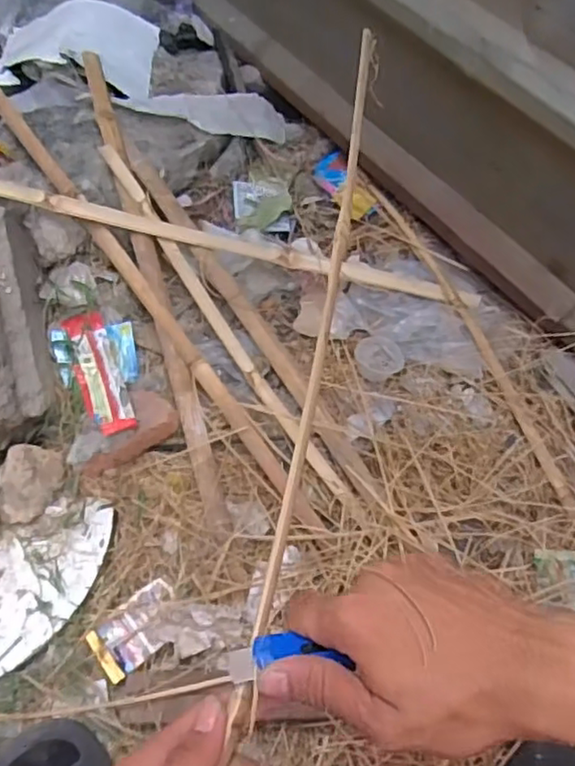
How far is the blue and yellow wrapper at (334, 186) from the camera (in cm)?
108.0
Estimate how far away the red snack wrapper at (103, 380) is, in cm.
85.9
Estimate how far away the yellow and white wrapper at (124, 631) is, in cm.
74.9
